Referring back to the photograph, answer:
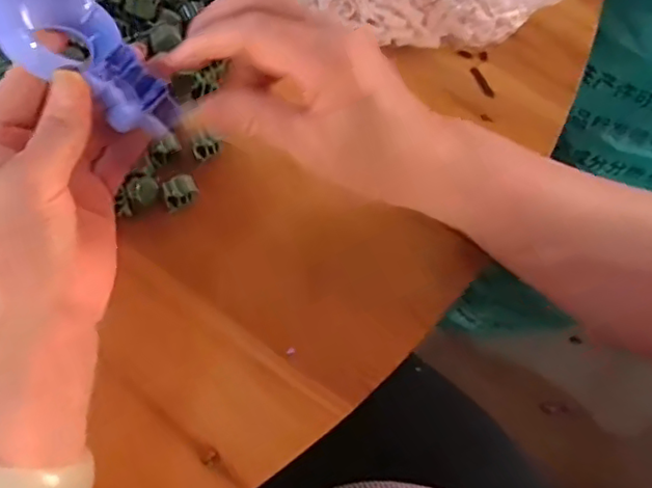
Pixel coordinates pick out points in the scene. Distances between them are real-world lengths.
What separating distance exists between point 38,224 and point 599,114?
1.841 feet

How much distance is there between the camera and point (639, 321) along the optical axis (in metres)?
0.332

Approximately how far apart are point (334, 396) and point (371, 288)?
2.28 inches

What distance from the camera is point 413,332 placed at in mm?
339

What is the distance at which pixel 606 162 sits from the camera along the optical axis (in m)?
0.667

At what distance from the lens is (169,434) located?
0.305m

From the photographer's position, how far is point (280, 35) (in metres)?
0.237

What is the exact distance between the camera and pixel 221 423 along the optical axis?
12.23 inches

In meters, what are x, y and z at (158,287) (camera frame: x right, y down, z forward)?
(-0.090, 0.022, 0.319)

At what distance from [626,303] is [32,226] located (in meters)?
0.278

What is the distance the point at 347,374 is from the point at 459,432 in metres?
0.233

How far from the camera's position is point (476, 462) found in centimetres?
51.5

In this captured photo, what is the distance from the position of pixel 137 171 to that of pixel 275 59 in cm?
12.5

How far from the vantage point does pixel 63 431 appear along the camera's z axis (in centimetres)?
23.7

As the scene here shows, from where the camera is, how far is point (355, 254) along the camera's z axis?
1.096 ft

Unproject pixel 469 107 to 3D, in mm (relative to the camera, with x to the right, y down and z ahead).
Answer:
(83, -83, 377)

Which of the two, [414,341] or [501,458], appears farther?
[501,458]

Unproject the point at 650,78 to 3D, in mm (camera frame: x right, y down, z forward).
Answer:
(283, -151, 579)

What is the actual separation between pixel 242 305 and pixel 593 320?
0.180 m
